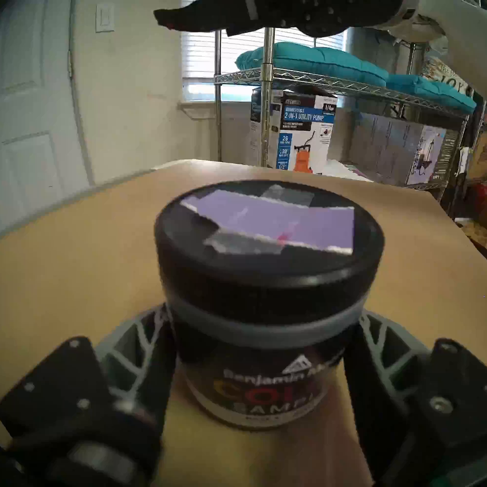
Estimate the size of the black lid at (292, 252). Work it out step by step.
Physical span ≈ 6.4 cm
Edge pixels: (156, 249), (381, 255)
Span in pixels = √((381 - 156)² + (255 - 249)²) = 225 px
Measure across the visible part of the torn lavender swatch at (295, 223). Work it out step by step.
Physical span ≈ 5.3 cm
Edge pixels: (191, 209), (353, 231)
Span in pixels = √((353 - 191)² + (231 - 209)²) = 163 px
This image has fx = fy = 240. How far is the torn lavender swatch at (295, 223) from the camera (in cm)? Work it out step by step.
Distance from the camera = focal length · physical span / span in pixels = 240 · 5.3 / 163 = 7.8 cm
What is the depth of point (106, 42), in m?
0.68
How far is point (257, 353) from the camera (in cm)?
6.4
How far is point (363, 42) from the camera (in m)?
1.11
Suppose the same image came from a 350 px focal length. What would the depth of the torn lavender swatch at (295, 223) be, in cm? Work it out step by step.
Distance from the camera = focal length · physical span / span in pixels = 350 · 5.3 / 163 = 11.4 cm
